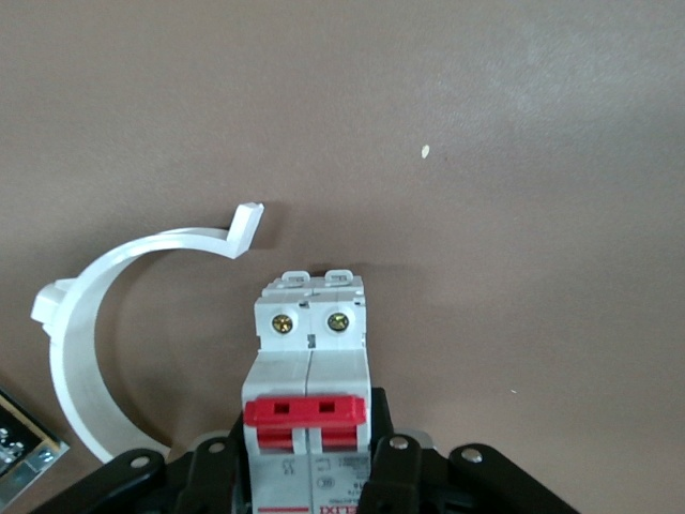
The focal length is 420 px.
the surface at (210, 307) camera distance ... 19 cm
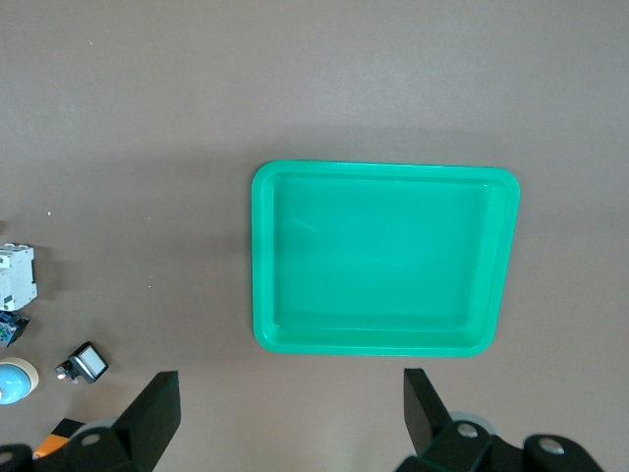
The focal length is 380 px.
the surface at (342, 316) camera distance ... 54 cm
